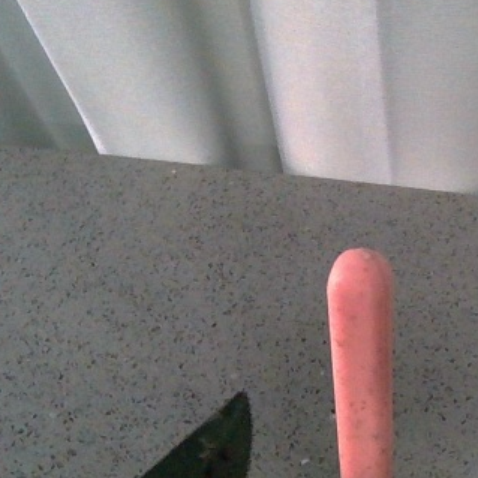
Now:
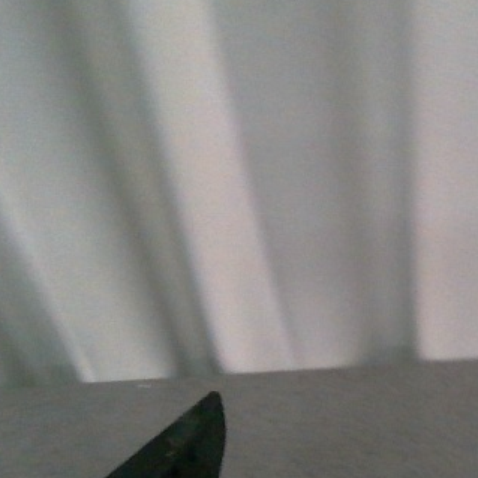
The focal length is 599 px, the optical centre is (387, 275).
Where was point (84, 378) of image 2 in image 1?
[97, 148]
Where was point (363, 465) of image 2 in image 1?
[474, 351]
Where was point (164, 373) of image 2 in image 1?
[202, 159]
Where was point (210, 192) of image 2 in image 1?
out of view
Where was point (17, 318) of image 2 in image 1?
[9, 46]
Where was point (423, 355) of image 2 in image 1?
out of view
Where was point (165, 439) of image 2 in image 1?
on the gripper
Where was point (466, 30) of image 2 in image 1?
out of view
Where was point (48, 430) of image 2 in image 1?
[35, 212]
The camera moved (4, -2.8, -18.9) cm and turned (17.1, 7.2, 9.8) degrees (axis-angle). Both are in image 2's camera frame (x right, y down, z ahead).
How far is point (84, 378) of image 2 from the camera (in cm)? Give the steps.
In image 1: (97, 148)
Lens distortion: small
Corrected for the turn = (97, 148) rotated by (-17.1, -7.2, -9.8) degrees = (-4, 387)
Shift in x = -4 - 84 = -88 px
Pixels from centre = -4 - 387 = -391 px
Depth = (focal length × move right - pixels from centre × move ahead) / shift = (599 × 4 - (-391) × (-18.9)) / (-88) = (2396 - 7389.9) / (-88) = -4993.9 / (-88) = 56.7 cm
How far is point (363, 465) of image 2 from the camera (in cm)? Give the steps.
In image 1: (474, 351)
Lens distortion: small
Corrected for the turn = (474, 351) rotated by (-17.1, -7.2, -9.8) degrees = (431, 532)
Shift in x = 431 - 363 = 68 px
Pixels from centre = 431 - 387 = 44 px
Depth = (focal length × move right - pixels from centre × move ahead) / shift = (599 × 4 - 44 × (-18.9)) / 68 = (2396 - (-831.6)) / 68 = 3227.6 / 68 = 47.5 cm
